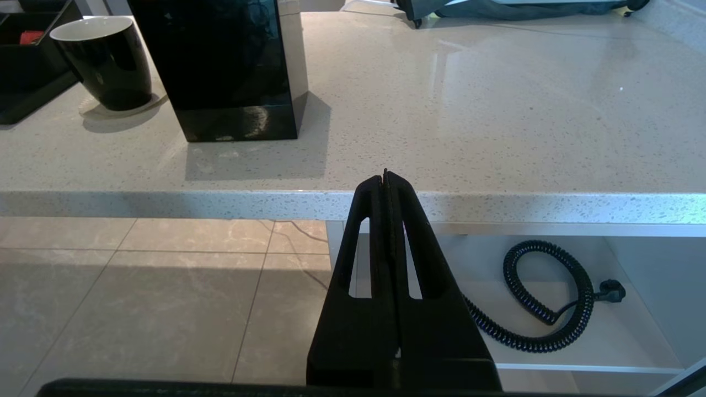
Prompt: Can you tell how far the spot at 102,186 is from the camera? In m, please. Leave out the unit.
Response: 0.342

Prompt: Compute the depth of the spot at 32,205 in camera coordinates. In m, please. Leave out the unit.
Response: 0.353

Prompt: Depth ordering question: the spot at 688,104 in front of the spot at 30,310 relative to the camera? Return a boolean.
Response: True

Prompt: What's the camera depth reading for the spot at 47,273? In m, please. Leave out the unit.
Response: 1.386

